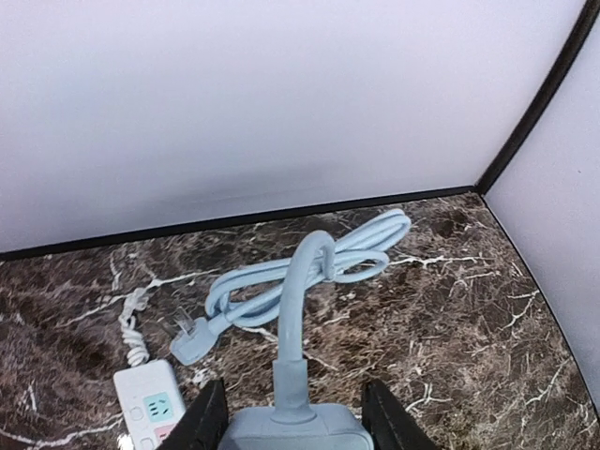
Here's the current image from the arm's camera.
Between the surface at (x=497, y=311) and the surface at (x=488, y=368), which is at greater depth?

surface at (x=497, y=311)

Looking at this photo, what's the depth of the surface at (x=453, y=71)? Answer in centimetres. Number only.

44.8

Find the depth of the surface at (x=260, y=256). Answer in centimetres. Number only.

52.4

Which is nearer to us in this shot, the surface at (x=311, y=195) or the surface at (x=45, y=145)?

surface at (x=45, y=145)

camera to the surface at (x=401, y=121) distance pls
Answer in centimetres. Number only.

51.2

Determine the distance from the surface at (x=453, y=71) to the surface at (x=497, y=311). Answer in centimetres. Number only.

44.8

